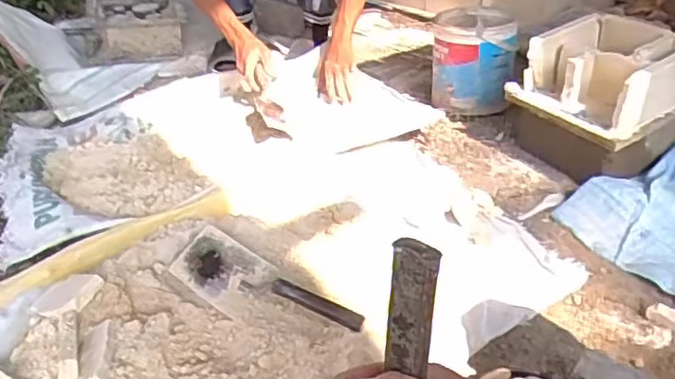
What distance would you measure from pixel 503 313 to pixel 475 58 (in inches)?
24.22

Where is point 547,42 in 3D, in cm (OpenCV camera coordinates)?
(37.4, -26.2, 110.9)

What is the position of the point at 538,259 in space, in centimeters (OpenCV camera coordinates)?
(30.2, 10.5, 94.0)

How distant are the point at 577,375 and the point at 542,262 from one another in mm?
243

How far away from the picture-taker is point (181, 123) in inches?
51.85

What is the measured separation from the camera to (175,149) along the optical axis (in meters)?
1.223

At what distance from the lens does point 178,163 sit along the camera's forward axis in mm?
1163

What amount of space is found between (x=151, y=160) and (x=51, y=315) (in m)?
0.441

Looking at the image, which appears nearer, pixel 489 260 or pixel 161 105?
pixel 489 260

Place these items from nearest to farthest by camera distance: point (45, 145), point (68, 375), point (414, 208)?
point (68, 375)
point (414, 208)
point (45, 145)

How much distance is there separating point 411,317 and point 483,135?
3.432ft

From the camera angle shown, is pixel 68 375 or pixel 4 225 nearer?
pixel 68 375

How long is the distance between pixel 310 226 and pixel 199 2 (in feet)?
2.157

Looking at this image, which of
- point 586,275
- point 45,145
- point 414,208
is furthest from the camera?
point 45,145

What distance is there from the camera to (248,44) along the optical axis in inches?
51.74

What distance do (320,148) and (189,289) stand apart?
0.452 metres

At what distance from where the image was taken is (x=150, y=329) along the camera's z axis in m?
0.803

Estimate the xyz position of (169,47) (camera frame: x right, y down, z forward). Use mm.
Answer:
(-436, -367, 1614)

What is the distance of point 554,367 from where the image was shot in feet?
2.579

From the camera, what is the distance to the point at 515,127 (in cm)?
125.4

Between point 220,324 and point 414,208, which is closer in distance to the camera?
point 220,324

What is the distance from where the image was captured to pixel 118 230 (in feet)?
3.326

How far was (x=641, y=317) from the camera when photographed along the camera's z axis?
843 millimetres
